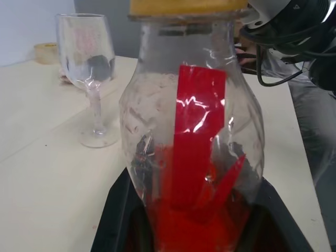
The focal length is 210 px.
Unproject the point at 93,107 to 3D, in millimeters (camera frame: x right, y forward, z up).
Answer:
(-111, 308, 30)

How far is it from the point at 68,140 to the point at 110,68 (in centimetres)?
13.7

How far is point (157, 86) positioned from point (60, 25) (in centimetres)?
21.9

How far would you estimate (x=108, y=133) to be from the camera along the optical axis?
1.129ft

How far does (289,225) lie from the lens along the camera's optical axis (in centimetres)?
5.9

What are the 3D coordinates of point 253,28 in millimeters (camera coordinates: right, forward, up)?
(90, 218, 105)

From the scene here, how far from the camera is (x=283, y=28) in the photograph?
8.14 inches

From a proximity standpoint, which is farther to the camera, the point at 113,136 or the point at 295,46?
the point at 113,136

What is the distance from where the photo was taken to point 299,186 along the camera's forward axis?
0.851ft

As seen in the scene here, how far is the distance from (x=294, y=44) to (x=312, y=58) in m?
0.04

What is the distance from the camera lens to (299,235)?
58mm

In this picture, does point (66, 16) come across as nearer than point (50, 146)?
Yes

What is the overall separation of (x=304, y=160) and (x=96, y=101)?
31.4 cm

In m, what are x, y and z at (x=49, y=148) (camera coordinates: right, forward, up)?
(-0.177, 0.306, -0.031)

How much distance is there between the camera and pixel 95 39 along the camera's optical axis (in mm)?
243

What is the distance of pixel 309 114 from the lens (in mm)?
850

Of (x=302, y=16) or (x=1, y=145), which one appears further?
(x=1, y=145)

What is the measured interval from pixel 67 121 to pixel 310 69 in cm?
38.3

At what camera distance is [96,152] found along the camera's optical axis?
304 mm

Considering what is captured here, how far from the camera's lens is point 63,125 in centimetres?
36.0
